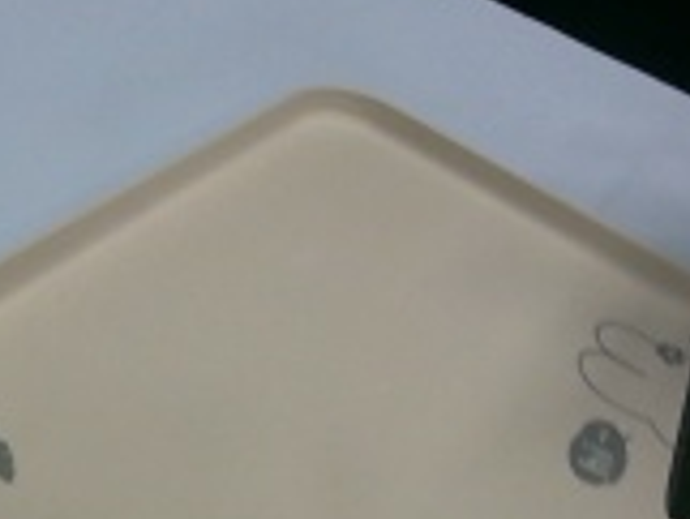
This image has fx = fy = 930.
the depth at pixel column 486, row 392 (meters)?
0.321
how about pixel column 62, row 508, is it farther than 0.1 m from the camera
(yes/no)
yes
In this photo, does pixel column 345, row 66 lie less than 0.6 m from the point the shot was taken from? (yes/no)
yes
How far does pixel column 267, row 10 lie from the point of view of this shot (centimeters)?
50.2
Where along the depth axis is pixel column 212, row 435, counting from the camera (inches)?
10.6
